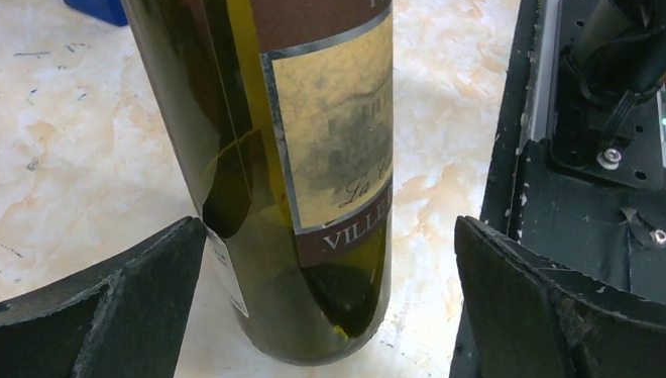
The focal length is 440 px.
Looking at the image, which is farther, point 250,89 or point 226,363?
point 226,363

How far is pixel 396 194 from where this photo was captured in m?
0.267

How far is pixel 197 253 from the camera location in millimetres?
143

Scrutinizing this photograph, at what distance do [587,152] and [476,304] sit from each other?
20.2 cm

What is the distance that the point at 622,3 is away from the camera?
0.856 feet

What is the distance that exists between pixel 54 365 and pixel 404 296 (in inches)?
7.36

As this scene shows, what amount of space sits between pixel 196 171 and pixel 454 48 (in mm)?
271

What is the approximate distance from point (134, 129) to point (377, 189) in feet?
0.661

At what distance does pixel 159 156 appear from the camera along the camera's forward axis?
10.60 inches

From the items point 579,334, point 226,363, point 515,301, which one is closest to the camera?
point 579,334

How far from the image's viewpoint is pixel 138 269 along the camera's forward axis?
0.324 ft

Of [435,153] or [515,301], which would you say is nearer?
[515,301]

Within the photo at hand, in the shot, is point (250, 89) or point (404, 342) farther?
point (404, 342)

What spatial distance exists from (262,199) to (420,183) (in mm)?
165

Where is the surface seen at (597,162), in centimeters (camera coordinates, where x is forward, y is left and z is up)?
(27.6, -16.8, 1.7)

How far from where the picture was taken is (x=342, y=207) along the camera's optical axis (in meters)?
0.132

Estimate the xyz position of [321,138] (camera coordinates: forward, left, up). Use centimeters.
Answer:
(11.4, 0.3, 1.3)

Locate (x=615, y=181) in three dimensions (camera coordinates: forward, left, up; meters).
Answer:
(0.269, -0.174, 0.005)

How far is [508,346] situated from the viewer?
0.107 metres

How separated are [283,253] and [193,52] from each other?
67 mm

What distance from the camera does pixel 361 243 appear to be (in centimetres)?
14.8

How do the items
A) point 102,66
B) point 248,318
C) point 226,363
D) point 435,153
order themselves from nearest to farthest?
1. point 248,318
2. point 226,363
3. point 435,153
4. point 102,66

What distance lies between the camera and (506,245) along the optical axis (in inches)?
4.56
